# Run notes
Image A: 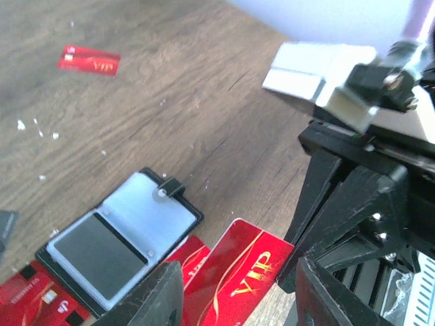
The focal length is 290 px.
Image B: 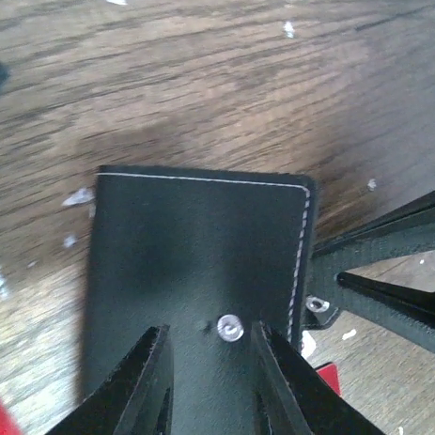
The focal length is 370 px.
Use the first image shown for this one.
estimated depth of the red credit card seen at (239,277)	0.143 meters
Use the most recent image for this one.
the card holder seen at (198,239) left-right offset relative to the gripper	left 0.004 meters
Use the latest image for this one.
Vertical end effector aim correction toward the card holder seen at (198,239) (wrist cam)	up
